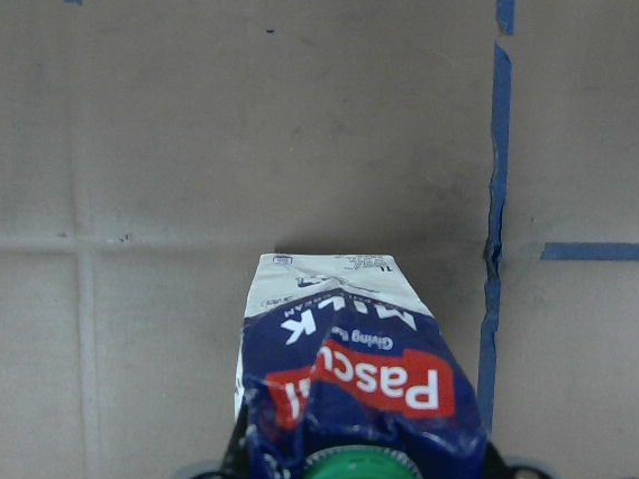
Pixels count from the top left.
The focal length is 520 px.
Distance, the spot at (x=310, y=139) to the spot at (x=182, y=237), in centimeters? Answer: around 9.1 centimetres
Distance of the spot at (x=88, y=98) from the lens, in centimeters? Answer: around 28.7 centimetres
Looking at this photo, what's the depth of the spot at (x=233, y=379), in centimeters? Answer: around 30.6 centimetres
